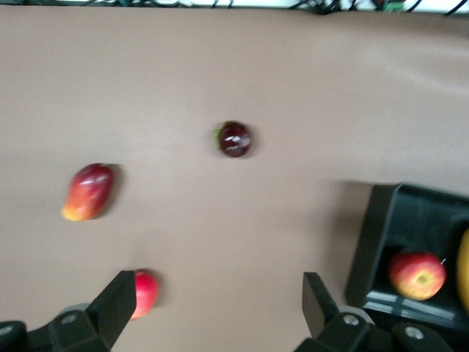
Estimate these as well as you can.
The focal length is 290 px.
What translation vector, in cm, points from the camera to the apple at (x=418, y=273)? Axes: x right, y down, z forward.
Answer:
28.2, 14.6, 43.7
